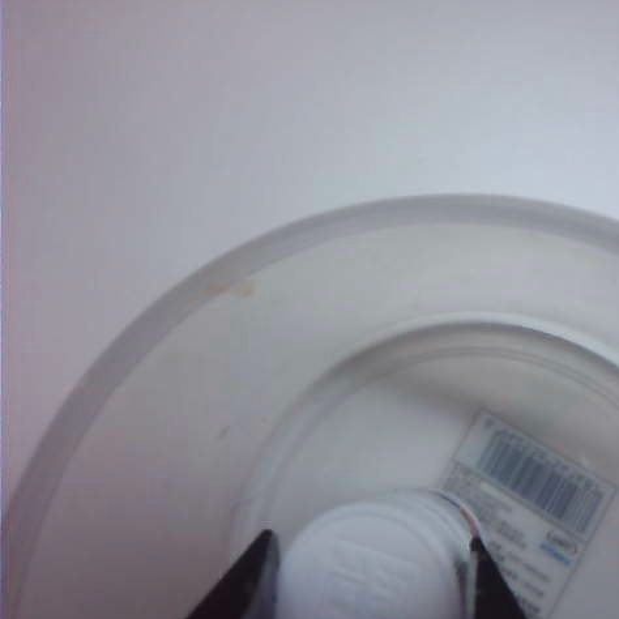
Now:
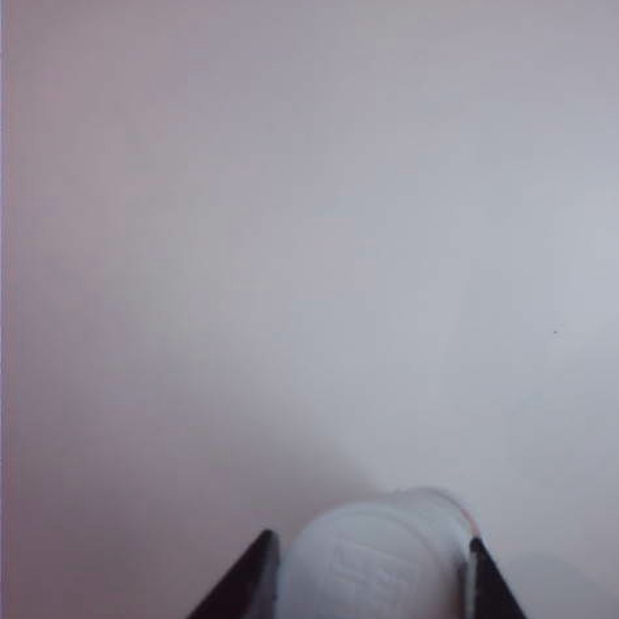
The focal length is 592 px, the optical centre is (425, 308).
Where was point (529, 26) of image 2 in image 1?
out of view
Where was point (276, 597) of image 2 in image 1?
on the gripper
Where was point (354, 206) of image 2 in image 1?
out of view
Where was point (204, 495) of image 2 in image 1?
out of view
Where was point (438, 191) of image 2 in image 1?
out of view
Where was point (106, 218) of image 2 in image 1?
out of view
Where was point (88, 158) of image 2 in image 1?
out of view
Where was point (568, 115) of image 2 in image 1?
out of view
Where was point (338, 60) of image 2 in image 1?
out of view
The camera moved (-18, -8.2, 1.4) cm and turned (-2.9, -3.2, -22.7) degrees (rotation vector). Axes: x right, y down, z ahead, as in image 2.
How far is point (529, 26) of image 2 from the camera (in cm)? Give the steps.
Same point in image 1: out of view, so can't triangulate
Depth by eye ≈ 23.0 cm
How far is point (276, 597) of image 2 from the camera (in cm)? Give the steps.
Same point in image 1: it moves with the camera, so can't triangulate
Depth by eye ≈ 9.4 cm
